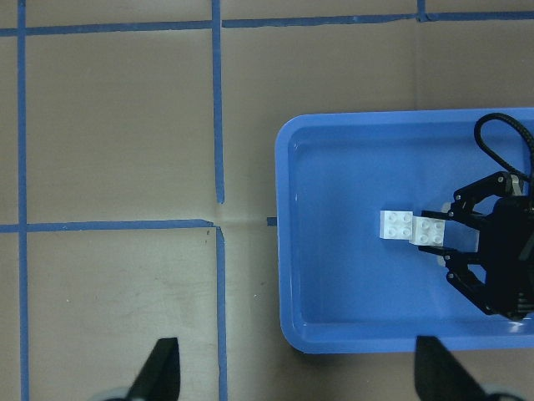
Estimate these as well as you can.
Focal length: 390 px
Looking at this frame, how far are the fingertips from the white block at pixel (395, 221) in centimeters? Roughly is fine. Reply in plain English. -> Roughly 31cm.
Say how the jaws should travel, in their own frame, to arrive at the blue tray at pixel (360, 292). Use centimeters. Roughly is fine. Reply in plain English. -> Go 9cm to the right, 8cm down and 29cm forward.
